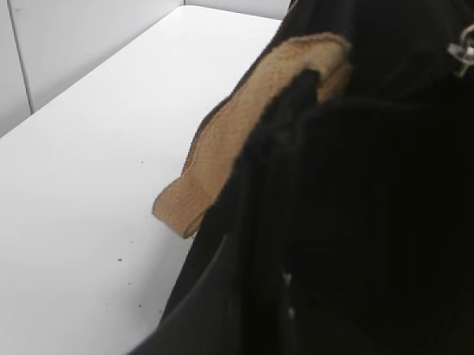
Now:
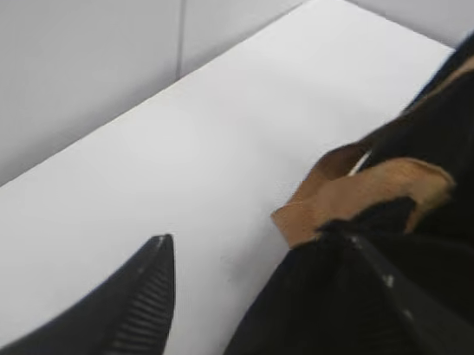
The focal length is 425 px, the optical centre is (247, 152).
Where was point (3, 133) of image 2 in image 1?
out of view
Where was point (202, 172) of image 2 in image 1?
[89, 193]
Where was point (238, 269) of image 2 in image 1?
[155, 282]
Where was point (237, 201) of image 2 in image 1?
[139, 211]
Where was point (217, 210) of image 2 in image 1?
[115, 227]
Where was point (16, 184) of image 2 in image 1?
out of view
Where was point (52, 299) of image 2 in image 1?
out of view
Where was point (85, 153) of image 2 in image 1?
out of view
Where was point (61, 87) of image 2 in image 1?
out of view
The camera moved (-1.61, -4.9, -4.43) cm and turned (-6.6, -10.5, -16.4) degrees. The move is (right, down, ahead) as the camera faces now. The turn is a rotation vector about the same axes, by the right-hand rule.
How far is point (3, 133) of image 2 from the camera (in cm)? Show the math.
Same point in image 1: out of view, so can't triangulate
Depth by eye ~ 30.5 cm
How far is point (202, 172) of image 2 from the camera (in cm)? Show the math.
Same point in image 1: (89, 193)
Lens distortion: small
Without the rotation = (89, 193) rotated by (6.6, 10.5, 16.4) degrees = (174, 110)
Parallax in y = 110 - 172 = -62 px
Pixels from centre = 110 - 152 = -42 px
Depth = (focal length * move down - pixels from centre * move ahead) / parallax = (425 * (-4.9) - (-42) * (-4.43)) / (-62) = (-2082.5 - 186.06) / (-62) = -2268.56 / (-62) = 36.6 cm
